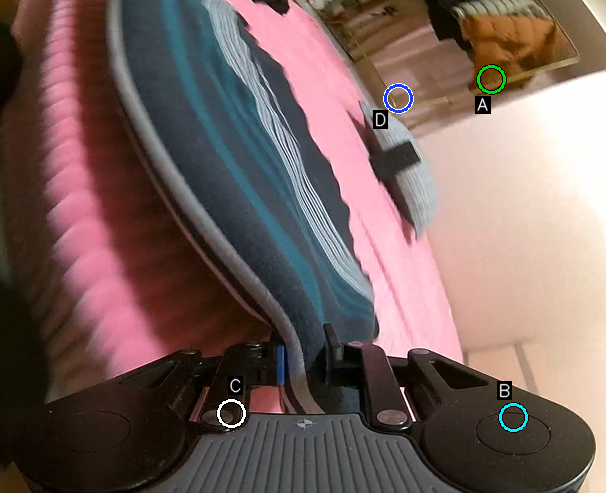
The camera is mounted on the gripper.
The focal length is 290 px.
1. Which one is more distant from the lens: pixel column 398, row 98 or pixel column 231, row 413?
Pixel column 398, row 98
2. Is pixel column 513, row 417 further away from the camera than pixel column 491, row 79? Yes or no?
No
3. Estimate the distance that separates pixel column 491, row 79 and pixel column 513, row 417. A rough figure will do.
2.1 meters
